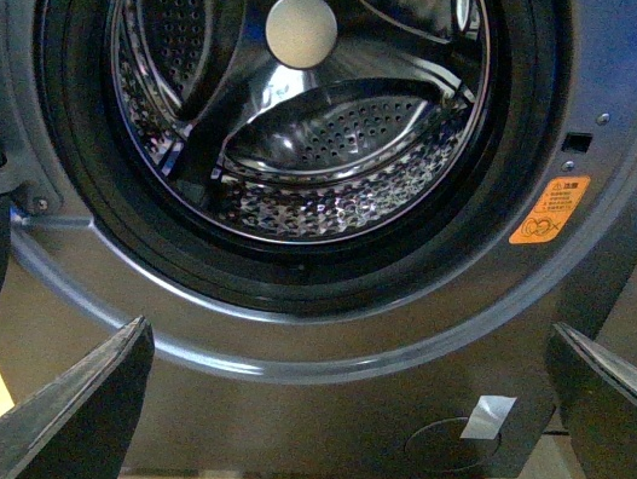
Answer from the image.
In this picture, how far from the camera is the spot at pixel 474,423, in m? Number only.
0.557
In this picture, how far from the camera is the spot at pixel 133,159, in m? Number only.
0.430
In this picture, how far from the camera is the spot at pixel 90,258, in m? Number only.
0.425
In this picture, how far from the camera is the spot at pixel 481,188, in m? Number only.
0.409
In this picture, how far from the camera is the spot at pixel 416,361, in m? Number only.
0.486
